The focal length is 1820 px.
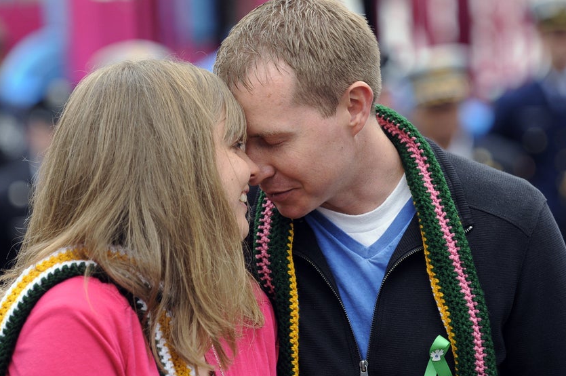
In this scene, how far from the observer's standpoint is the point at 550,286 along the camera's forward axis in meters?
4.99

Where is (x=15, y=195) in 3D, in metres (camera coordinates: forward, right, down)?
(10.98, -1.61, 0.05)

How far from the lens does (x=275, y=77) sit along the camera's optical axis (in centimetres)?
501

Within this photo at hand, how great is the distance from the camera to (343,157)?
5.23 meters

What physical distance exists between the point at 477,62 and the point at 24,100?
19.3 ft

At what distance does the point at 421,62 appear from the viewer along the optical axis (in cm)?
1237

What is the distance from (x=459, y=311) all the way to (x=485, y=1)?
15111mm

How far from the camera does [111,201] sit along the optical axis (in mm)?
4290

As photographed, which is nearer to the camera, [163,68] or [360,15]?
[163,68]

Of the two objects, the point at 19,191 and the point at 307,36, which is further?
the point at 19,191

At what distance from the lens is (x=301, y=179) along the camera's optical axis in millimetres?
5133

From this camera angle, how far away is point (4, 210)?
1087 centimetres

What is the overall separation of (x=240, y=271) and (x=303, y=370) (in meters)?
0.54

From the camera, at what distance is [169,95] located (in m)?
4.44

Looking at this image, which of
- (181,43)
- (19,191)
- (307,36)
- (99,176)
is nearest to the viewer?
(99,176)

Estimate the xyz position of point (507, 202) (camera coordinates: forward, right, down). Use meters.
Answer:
(5.12, 0.63, 0.04)

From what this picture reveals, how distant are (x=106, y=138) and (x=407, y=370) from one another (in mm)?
1179

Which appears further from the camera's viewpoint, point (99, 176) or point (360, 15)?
point (360, 15)

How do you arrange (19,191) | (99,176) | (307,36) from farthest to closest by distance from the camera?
(19,191) > (307,36) > (99,176)

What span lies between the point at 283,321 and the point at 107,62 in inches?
34.5

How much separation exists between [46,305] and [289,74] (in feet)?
4.20

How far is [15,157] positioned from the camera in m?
13.4

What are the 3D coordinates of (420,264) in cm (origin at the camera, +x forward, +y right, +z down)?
(517, 39, 22)
